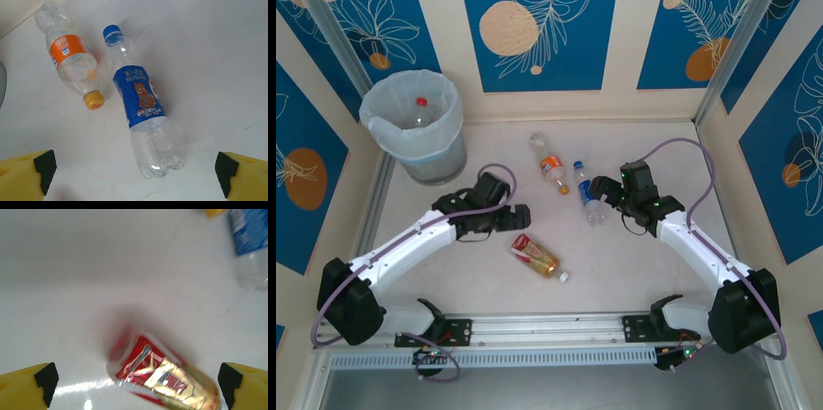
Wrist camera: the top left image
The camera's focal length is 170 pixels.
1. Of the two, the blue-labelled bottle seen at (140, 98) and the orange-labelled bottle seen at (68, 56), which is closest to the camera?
blue-labelled bottle
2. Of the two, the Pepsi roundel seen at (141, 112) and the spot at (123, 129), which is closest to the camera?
Pepsi roundel seen at (141, 112)
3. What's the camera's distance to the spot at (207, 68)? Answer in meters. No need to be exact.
0.22
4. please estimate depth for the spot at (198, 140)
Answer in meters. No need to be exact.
0.21
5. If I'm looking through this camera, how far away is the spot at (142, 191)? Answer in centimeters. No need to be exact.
24
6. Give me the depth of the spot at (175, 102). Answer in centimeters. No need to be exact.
24
